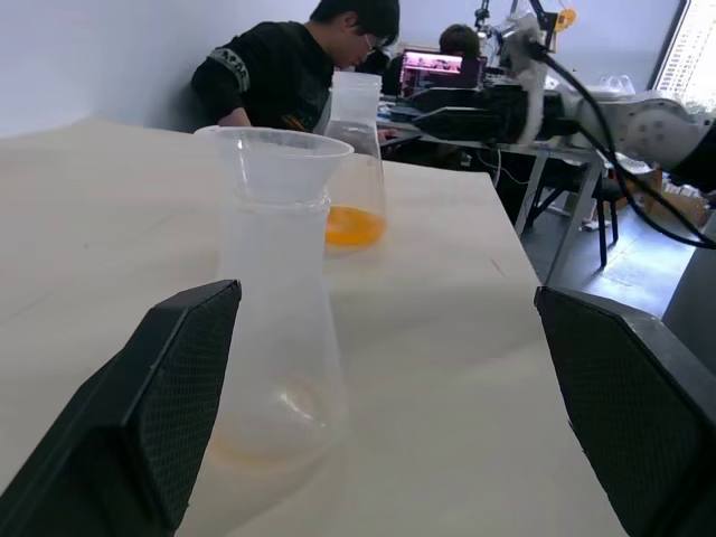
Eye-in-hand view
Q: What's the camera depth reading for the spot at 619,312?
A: Approx. 0.075 metres.
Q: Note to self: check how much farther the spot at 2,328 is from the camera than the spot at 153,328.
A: Approx. 0.205 metres.
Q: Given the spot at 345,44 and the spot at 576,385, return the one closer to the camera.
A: The spot at 576,385.
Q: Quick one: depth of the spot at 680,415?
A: Approx. 0.060 metres.
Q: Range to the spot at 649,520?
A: Approx. 0.065 metres.
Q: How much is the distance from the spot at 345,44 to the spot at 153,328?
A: Approx. 1.161 metres.
